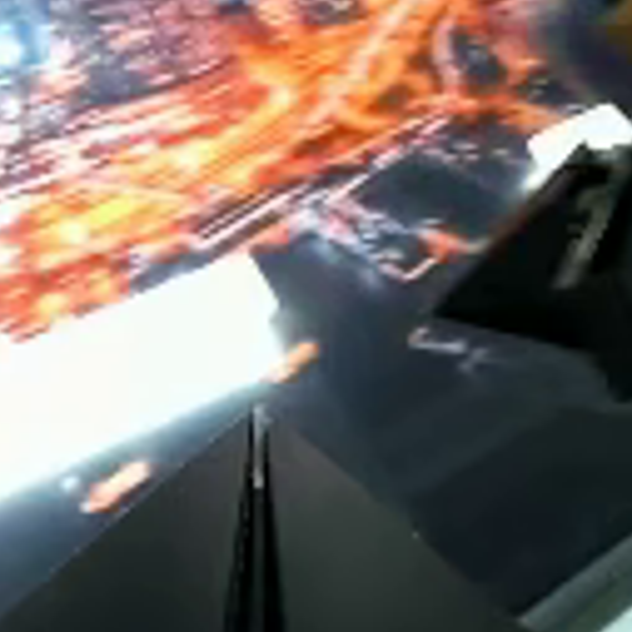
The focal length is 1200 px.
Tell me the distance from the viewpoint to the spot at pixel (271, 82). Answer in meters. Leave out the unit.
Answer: 0.612
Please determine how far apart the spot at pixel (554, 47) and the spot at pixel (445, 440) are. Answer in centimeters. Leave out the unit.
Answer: 26.5
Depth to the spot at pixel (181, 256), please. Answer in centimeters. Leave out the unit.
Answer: 55.1
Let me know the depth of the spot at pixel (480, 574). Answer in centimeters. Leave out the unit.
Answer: 54.7
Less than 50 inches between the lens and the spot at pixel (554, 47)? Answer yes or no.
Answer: Yes.
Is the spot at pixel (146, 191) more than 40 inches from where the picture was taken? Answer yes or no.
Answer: No.
